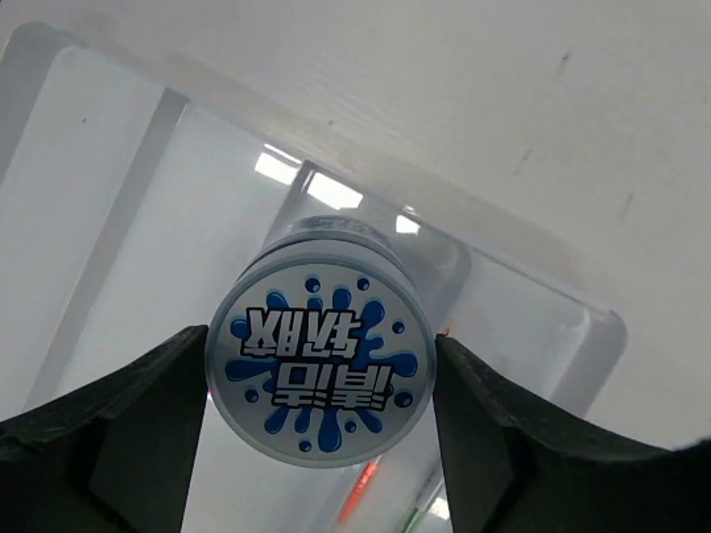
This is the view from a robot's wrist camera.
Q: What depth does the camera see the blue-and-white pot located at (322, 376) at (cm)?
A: ~13.9 cm
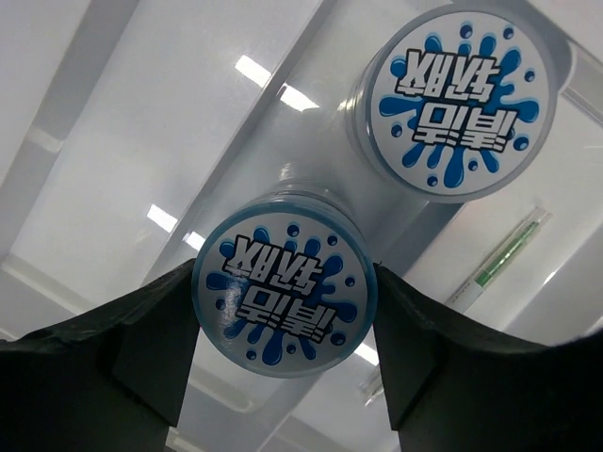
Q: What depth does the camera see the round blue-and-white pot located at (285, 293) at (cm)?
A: ~12.1 cm
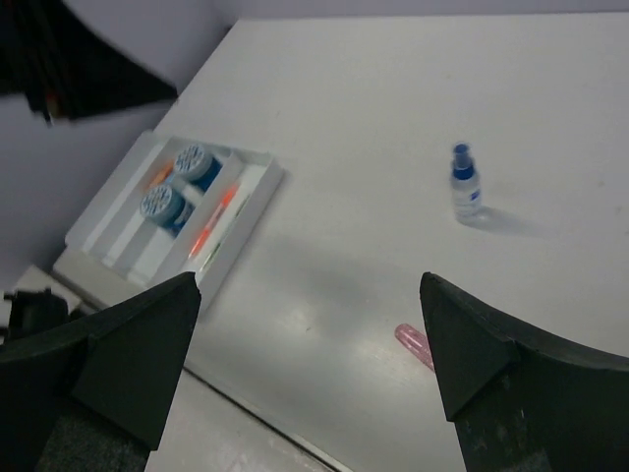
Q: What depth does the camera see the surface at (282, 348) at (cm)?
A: ~48.3 cm
